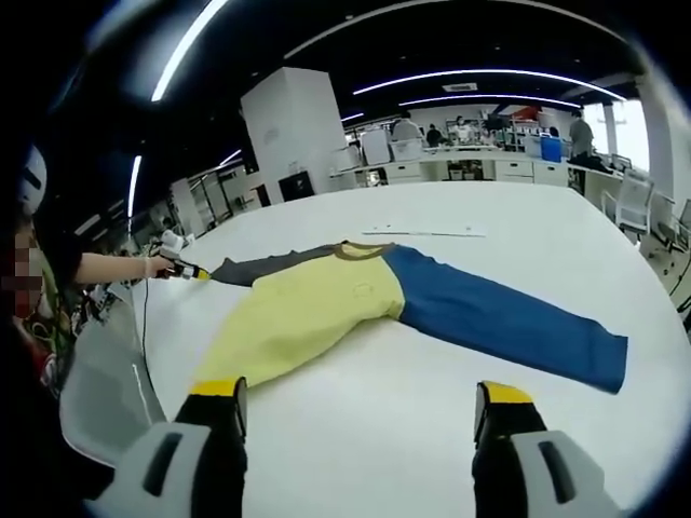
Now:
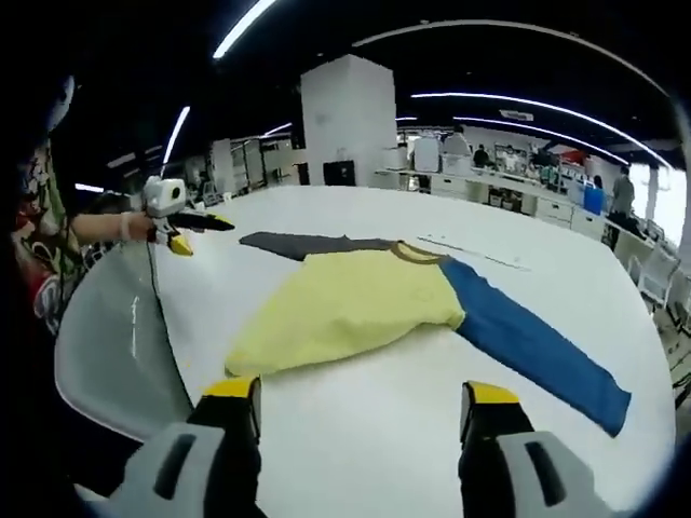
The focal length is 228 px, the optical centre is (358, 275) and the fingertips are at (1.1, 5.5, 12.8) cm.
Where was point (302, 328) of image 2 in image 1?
[249, 352]
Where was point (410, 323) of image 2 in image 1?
[349, 323]
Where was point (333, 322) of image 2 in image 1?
[271, 340]
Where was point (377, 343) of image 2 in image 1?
[316, 351]
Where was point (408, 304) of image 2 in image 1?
[348, 304]
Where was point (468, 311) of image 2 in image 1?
[409, 297]
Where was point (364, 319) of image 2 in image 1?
[305, 330]
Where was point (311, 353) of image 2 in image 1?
[257, 373]
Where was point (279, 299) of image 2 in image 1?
[229, 328]
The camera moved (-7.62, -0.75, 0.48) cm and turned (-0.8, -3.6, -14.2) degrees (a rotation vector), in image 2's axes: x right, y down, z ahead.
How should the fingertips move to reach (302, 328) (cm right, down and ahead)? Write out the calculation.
Match in image 1: (249, 352)
Lens distortion: too large to triangulate
Depth by eye ≈ 25.1 cm
Right of the camera ≈ -6.4 cm
Down from the camera ≈ 6.2 cm
From the fingertips = (right, down, depth) - fingertips = (-6.4, 6.2, 25.1) - (1.1, 5.5, 12.8) = (-7.5, 0.7, 12.3) cm
Between the fingers? no
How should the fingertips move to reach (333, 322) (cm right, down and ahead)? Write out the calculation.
Match in image 1: (271, 340)
Lens distortion: too large to triangulate
Depth by eye ≈ 25.7 cm
Right of the camera = (x - centre x) × depth / focal length = (333 - 358) × 25.7 / 228 = -2.8 cm
Down from the camera = (y - centre y) × depth / focal length = (322 - 275) × 25.7 / 228 = 5.3 cm
From the fingertips = (right, down, depth) - fingertips = (-2.8, 5.3, 25.7) - (1.1, 5.5, 12.8) = (-3.9, -0.2, 12.9) cm
Between the fingers? no
